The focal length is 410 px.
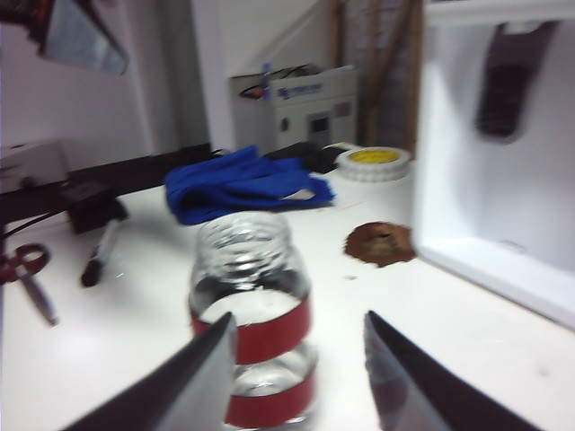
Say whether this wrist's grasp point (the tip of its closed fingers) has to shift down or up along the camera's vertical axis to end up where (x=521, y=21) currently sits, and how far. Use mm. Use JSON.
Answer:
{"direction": "up", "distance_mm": 158}

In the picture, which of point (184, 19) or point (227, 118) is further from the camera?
point (184, 19)

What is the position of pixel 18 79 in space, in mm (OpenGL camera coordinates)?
(-1820, 900, -2716)

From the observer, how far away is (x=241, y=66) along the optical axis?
1.975m

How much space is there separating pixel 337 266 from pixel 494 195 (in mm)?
154

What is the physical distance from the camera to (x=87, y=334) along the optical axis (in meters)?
0.334

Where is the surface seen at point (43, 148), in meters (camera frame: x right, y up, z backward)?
(-1.717, 0.457, -2.833)

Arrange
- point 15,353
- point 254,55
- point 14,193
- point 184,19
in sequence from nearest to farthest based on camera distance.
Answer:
point 15,353, point 254,55, point 14,193, point 184,19

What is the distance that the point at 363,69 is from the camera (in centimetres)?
201.1

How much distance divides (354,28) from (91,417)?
2165 mm

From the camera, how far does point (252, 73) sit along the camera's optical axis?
6.604 ft

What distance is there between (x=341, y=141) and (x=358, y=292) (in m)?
1.600

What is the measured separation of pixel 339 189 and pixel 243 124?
1.452m

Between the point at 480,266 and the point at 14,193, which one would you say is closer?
the point at 480,266

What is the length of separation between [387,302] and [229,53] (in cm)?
183.6

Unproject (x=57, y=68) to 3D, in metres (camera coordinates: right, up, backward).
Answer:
(-1.627, 1.011, -2.836)

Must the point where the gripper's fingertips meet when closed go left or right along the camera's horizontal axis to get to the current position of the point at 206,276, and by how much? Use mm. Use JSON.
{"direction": "left", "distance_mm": 31}

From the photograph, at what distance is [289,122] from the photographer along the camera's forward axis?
171.6 centimetres

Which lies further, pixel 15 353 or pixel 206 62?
pixel 206 62

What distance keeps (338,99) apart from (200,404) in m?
1.827

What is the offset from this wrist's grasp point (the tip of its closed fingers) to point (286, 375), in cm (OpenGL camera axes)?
(0.6, -4.2, -10.5)

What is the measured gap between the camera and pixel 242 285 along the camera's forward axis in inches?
7.23

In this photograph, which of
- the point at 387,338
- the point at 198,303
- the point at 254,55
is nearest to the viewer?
the point at 387,338

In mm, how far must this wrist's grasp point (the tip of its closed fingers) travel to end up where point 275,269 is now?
92

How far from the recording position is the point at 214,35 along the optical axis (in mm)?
1923

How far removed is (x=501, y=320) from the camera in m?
0.310

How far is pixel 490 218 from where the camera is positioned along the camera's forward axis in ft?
1.220
